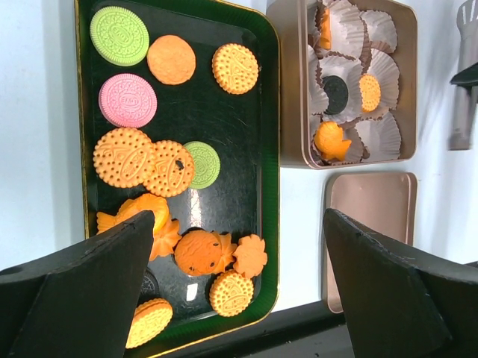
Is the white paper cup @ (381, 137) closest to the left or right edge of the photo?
right
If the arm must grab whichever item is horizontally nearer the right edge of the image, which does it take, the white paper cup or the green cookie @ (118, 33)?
the white paper cup
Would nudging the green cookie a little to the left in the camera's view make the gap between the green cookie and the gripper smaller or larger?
larger
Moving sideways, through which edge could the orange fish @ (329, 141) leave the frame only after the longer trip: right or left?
left
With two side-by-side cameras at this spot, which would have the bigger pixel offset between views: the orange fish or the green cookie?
the green cookie
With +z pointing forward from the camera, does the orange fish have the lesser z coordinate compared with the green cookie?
no
